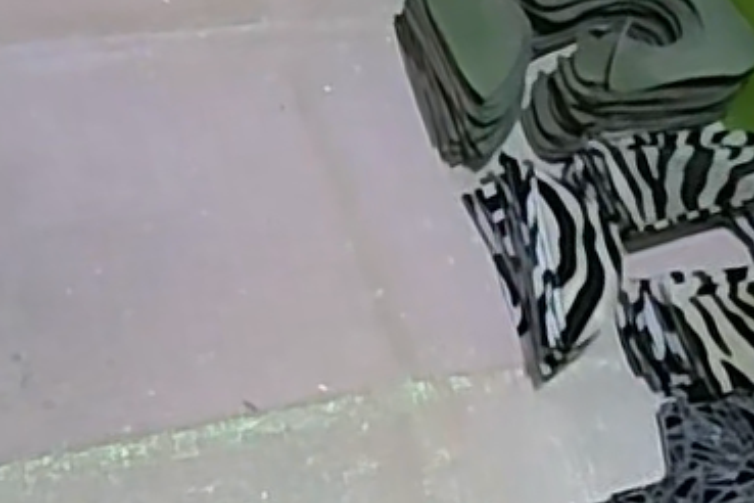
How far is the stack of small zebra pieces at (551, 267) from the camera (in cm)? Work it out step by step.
Opposite edges: (499, 154), (577, 356)
Actual span ≈ 12.5 cm
Span in the image = √((577 − 499)² + (356 − 154)²) = 217 px
Focal length ≈ 1150 px
Distance = focal length × actual span ÷ span in the image = 1150 × 12.5 ÷ 217 = 66.2 cm
